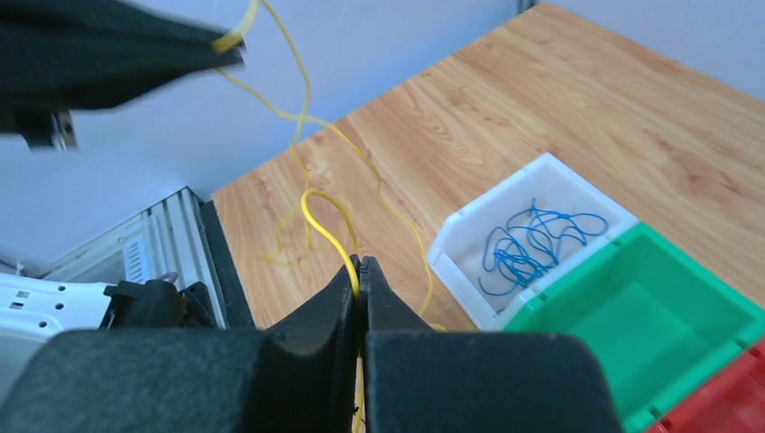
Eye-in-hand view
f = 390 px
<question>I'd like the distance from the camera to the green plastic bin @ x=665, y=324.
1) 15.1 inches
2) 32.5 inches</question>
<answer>1</answer>
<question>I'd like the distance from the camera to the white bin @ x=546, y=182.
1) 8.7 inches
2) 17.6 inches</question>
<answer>2</answer>
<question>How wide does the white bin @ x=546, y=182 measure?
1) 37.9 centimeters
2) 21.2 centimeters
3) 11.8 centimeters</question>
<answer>3</answer>
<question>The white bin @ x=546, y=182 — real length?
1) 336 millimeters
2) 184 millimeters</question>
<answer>2</answer>
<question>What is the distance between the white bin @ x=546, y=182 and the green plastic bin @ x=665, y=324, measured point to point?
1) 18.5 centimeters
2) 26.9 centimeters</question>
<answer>1</answer>
